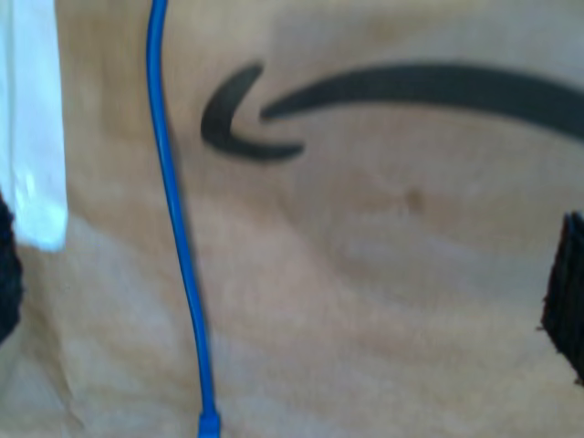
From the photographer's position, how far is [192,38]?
26.8 centimetres

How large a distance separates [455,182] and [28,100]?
0.734 ft

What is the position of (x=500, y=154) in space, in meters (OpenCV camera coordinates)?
(0.098, -0.030, 0.272)

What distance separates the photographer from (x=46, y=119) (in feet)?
0.968

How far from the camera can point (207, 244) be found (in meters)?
0.311

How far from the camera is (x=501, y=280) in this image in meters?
0.297

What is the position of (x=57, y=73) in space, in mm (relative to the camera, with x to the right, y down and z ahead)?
(-122, -73, 284)

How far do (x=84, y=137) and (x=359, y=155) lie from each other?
145mm

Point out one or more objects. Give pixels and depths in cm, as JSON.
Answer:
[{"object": "black printed arrow logo", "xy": [391, 95], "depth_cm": 26.8}]

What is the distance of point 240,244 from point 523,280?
153 mm

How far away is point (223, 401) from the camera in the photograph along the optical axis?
1.137 ft

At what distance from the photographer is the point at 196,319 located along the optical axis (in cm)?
31.7

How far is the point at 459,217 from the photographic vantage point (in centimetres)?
28.7

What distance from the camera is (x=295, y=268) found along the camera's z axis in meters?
0.312

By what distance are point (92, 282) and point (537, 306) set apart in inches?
9.80
